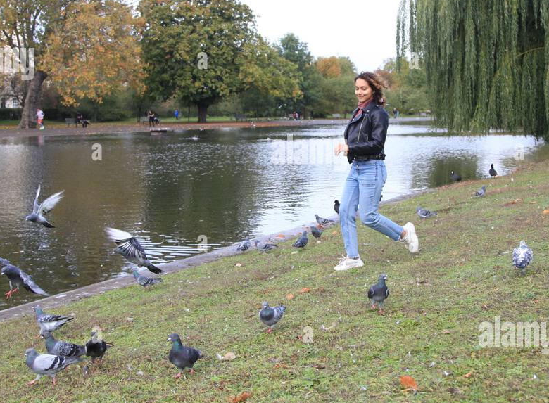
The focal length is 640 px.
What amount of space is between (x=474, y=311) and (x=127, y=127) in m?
57.3

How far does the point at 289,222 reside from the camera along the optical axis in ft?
50.7

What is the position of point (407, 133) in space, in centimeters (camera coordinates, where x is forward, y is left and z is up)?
(5190, -1083, 551)

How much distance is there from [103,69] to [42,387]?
5080cm

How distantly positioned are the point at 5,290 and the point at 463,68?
1494 cm

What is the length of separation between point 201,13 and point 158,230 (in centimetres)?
5406

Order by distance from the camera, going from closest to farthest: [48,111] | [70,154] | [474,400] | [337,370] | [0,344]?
[474,400], [337,370], [0,344], [70,154], [48,111]

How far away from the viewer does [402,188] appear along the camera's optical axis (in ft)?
66.9

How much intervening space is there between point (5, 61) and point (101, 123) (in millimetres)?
13371

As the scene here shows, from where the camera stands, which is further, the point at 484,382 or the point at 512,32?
the point at 512,32

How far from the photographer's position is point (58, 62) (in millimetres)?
52028

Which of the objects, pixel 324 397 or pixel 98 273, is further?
pixel 98 273

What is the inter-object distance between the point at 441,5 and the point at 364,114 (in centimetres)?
1312

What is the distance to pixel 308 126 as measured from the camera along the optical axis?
2833 inches

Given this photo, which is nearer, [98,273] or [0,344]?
[0,344]

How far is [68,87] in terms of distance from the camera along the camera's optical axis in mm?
53489

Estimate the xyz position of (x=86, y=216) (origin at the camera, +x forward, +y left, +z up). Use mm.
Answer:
(17053, 4877, -378)

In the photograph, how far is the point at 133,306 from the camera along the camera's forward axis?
836 centimetres

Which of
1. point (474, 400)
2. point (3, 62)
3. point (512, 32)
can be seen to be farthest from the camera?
point (3, 62)

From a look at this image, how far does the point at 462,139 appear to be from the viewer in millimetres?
42816

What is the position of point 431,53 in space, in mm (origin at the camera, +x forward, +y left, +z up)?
(20195, -5017, 4734)

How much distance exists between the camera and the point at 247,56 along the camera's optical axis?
6615 centimetres

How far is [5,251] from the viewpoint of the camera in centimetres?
1340
